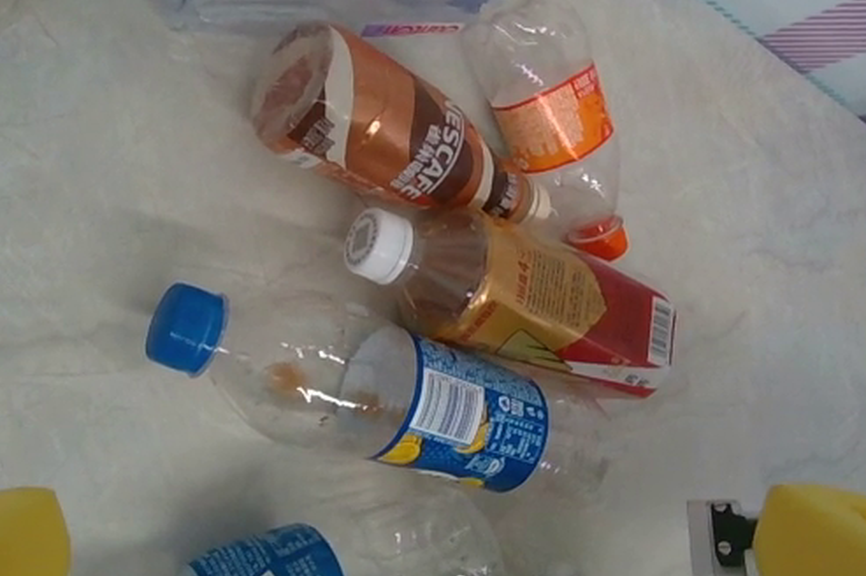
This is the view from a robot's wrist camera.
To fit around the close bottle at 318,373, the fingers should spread 5.6 centimetres.
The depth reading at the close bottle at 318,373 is 27.7 centimetres.
